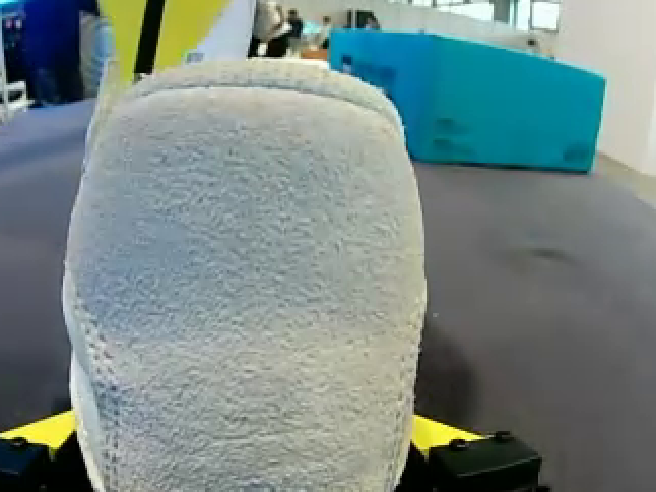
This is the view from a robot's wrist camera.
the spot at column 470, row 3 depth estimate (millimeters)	5578
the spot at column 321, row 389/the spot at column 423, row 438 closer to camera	spot at column 321, row 389
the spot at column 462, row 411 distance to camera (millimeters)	156
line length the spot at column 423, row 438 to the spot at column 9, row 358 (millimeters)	171
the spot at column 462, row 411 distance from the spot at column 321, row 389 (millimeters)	118
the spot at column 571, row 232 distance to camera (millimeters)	326
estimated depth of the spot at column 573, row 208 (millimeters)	385
